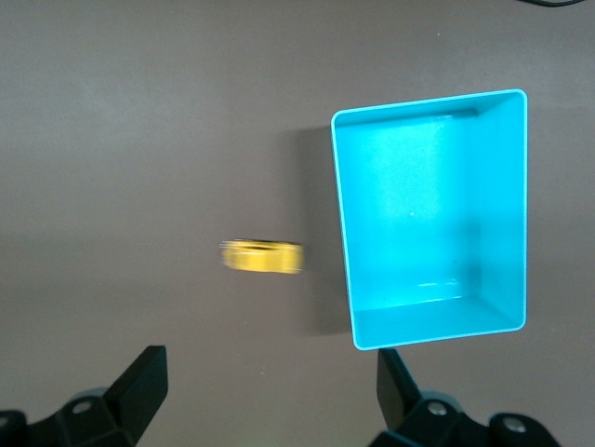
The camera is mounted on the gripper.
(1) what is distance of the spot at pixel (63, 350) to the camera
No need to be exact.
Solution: I'd say 60 cm.
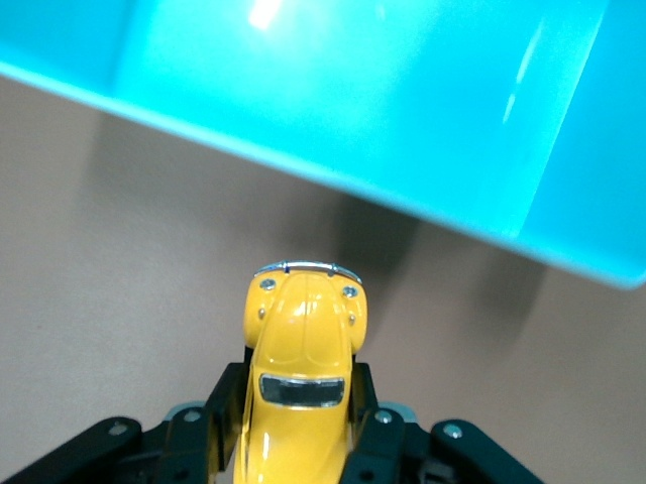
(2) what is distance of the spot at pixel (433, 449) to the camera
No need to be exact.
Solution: I'd say 11 cm.
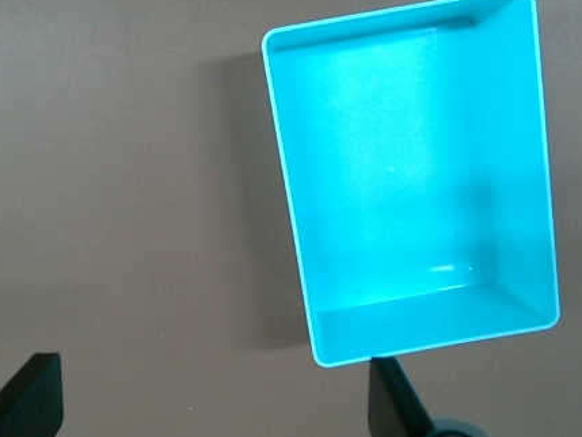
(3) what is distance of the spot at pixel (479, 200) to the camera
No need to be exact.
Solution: I'd say 60 cm.
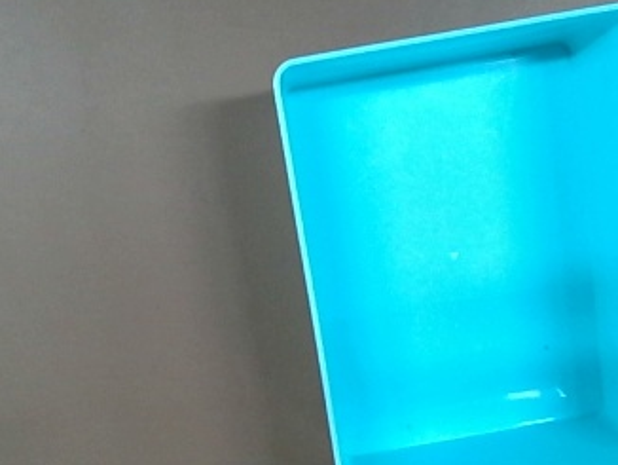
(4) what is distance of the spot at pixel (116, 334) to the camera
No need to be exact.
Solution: I'd say 57 cm.
